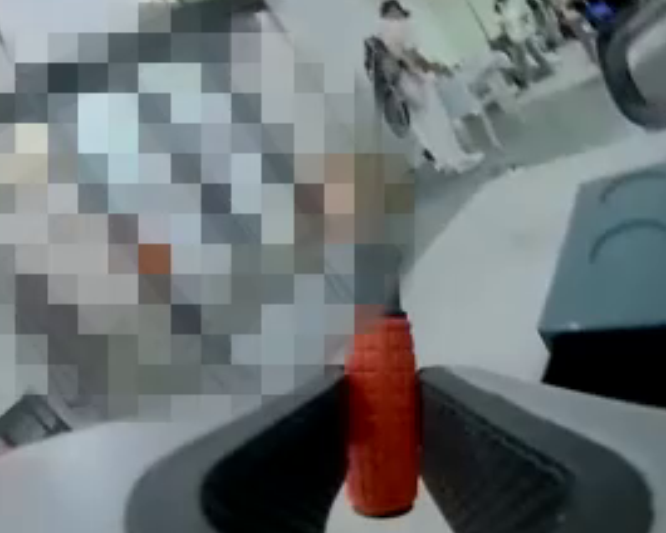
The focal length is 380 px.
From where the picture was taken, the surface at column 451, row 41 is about 4.9 m away.
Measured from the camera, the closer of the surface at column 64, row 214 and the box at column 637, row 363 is the box at column 637, row 363.
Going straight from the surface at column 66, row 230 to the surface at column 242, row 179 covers 1.6 m.
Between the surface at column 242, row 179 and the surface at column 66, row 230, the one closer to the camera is the surface at column 66, row 230.
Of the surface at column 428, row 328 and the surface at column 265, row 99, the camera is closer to the surface at column 428, row 328.
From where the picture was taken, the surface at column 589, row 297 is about 0.3 m away.
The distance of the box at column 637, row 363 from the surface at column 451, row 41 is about 5.9 m.
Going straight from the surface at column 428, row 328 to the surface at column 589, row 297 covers 0.3 m.
